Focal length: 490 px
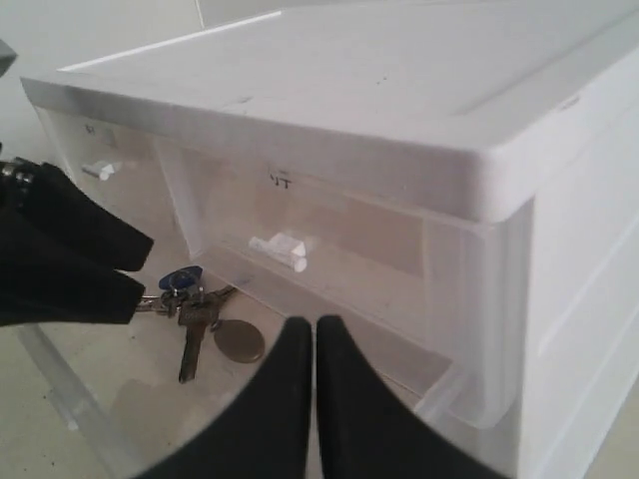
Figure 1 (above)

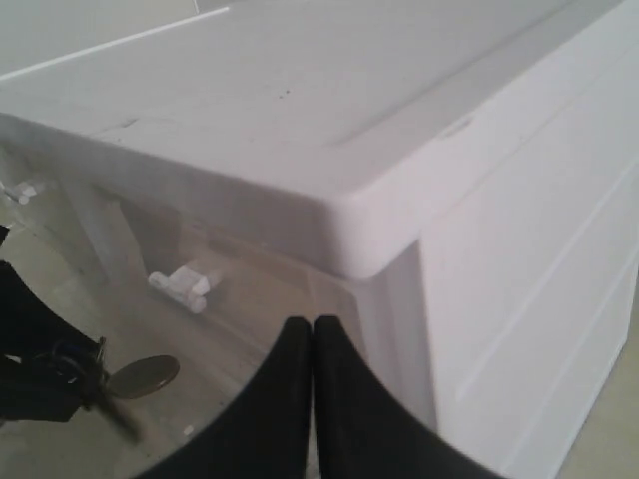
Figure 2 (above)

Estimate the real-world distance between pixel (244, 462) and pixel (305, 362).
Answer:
roughly 3.2 centimeters
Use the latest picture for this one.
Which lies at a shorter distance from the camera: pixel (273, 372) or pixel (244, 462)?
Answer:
Pixel (244, 462), by the look of it.
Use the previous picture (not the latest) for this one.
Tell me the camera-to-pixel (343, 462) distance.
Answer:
Looks like 6.2 centimeters.
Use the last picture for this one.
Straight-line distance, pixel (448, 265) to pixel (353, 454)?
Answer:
Close to 7.2 centimeters.
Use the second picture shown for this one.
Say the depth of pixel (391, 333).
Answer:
Depth: 13.2 centimeters.
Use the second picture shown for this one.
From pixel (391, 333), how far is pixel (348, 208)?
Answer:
Straight line: 5.1 centimeters.
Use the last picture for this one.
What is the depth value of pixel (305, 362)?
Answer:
Roughly 9.2 centimeters from the viewpoint.
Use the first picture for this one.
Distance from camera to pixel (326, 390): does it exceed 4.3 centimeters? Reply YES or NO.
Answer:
YES
